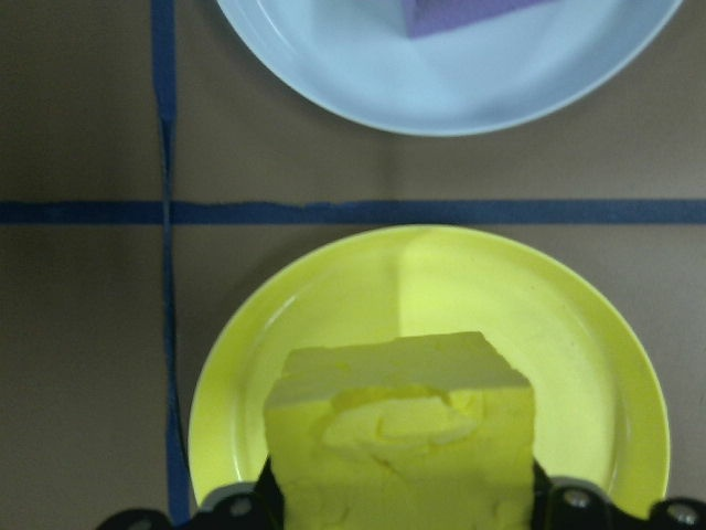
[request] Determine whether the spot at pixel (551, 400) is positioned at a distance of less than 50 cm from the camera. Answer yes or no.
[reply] yes
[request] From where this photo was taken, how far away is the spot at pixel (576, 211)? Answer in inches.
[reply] 8.1 in
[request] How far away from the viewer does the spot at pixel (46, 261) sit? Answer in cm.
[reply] 22.4 cm
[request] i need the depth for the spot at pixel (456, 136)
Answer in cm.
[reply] 20.6 cm
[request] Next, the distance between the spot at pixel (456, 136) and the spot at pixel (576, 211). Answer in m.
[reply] 0.057 m
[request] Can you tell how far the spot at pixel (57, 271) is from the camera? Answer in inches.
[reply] 8.8 in
